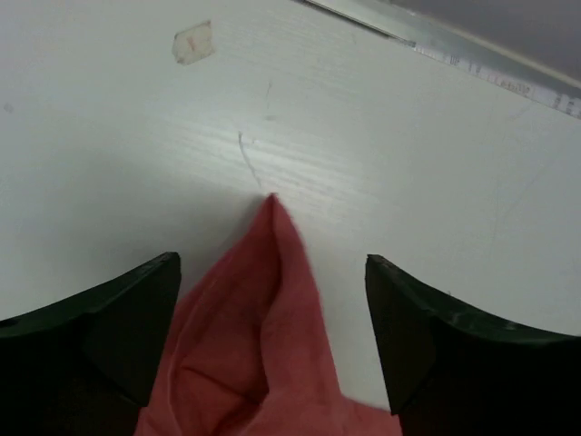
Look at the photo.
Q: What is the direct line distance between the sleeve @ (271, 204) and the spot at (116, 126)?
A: 11.7 cm.
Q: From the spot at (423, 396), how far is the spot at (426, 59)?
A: 25.4 cm.
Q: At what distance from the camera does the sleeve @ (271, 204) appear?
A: 25.0 cm.
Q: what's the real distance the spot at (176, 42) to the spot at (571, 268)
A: 36.0 cm.
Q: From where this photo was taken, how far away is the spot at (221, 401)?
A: 25.3 cm.
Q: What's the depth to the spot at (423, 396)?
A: 8.7 cm.
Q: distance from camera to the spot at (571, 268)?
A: 29.9 cm.
